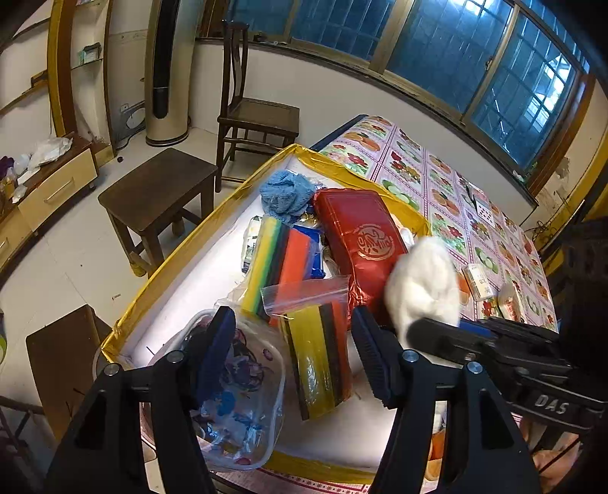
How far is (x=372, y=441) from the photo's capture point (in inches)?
5.51

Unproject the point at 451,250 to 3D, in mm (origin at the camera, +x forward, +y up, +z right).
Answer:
(346, -3, 282)

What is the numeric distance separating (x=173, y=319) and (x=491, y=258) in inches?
22.95

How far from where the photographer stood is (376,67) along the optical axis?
1.062 metres

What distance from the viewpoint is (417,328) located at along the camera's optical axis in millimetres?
109

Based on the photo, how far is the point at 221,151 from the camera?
1.169 metres

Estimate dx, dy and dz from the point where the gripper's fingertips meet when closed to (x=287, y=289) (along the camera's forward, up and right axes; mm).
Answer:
(15, 9, -3)

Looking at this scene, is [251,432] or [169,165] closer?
[251,432]

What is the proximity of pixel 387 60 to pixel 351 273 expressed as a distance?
1.540 metres

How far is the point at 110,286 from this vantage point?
0.840m

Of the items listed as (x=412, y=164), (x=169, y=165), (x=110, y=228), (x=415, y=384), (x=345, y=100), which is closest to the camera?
(x=415, y=384)

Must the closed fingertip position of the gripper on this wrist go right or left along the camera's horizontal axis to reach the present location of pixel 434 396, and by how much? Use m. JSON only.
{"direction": "right", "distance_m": 0.044}

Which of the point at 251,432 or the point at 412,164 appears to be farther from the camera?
the point at 412,164

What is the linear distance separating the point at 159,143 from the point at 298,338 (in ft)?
6.555

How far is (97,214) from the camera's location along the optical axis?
1027mm

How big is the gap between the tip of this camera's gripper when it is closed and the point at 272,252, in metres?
0.054

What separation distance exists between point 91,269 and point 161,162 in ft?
2.263

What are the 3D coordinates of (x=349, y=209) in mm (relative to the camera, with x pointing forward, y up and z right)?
(223, 39, 56)

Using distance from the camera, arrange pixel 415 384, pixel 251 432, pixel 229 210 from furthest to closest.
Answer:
pixel 229 210
pixel 251 432
pixel 415 384

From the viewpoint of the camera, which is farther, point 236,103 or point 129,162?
point 129,162

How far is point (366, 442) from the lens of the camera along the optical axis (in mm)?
139

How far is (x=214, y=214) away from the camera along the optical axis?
185 mm

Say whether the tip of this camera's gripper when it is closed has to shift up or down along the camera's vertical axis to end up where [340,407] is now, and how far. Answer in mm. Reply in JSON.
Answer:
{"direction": "down", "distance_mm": 93}

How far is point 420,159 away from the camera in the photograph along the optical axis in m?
0.562

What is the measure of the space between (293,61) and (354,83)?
0.424 m

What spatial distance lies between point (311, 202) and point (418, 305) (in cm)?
15.5

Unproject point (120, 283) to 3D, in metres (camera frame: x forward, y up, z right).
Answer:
(0.867, -0.158, -0.799)
